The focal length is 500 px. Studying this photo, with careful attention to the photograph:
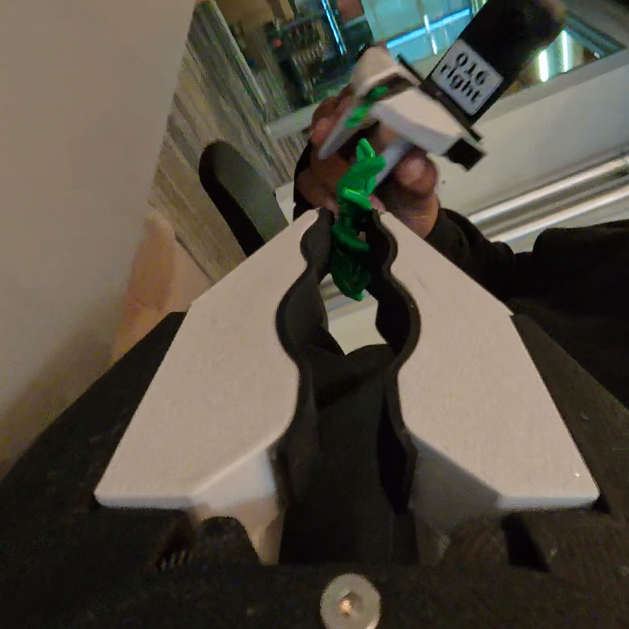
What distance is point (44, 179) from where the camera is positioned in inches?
5.12

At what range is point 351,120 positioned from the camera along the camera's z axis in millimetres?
182

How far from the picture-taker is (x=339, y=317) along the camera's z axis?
2.93m

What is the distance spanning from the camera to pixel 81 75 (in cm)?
16.3

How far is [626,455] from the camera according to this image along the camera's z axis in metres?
0.07

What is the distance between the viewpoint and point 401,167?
24.7 cm

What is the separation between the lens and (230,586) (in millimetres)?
56

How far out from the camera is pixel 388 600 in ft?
0.18
